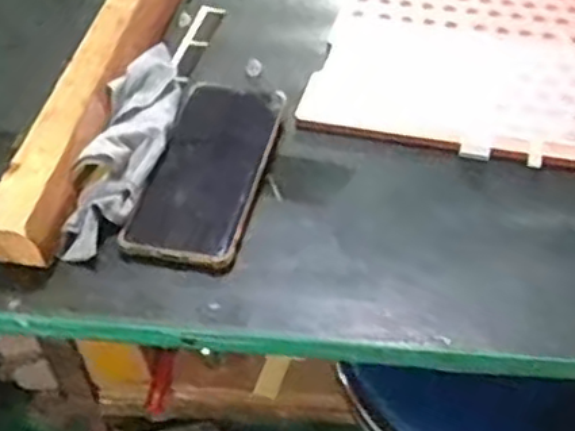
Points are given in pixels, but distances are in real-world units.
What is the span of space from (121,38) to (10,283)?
0.683 feet

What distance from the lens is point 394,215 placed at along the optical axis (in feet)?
1.82

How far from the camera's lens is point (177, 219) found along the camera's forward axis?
0.56 meters

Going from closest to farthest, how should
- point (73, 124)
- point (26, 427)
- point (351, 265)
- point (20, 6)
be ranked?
point (351, 265), point (73, 124), point (20, 6), point (26, 427)

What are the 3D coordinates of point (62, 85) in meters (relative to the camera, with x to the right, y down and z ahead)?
(-0.163, -0.094, 0.612)

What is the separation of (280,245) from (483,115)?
177mm

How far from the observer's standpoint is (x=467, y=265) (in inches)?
20.53

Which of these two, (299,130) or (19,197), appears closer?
(19,197)

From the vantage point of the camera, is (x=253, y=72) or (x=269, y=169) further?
(x=253, y=72)

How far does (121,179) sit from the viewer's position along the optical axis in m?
0.57

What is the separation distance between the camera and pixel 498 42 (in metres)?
0.65

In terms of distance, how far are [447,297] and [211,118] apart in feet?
0.72

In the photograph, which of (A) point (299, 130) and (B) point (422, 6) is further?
(B) point (422, 6)

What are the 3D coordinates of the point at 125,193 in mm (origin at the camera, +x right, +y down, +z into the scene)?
(-108, -15, 565)

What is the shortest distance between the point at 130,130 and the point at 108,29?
4.43 inches

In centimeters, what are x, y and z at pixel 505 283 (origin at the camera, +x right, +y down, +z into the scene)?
(13.3, 4.1, 51.3)

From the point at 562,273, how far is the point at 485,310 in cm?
5.8

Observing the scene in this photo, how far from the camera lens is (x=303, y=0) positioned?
72.1cm

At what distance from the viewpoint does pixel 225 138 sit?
1.975 ft

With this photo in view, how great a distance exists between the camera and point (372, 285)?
1.694 feet

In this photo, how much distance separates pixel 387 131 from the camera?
60.4 cm

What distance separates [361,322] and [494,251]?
0.10 metres

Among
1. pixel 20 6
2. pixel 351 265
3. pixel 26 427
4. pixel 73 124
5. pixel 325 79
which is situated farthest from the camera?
pixel 26 427
